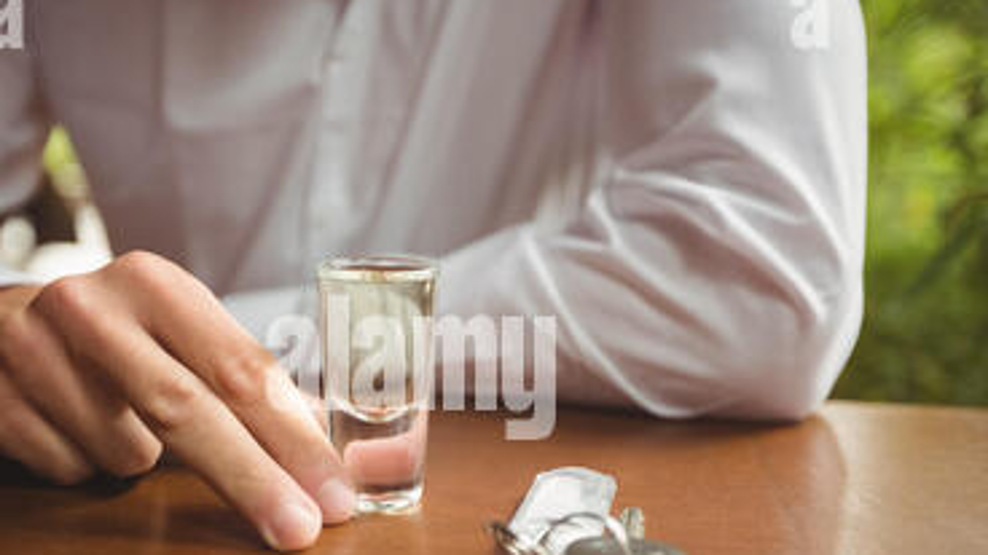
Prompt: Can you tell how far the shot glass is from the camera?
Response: 508 mm

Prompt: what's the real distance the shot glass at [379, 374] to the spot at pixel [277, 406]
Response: 40 mm

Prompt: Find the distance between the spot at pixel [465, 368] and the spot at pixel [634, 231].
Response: 106 mm

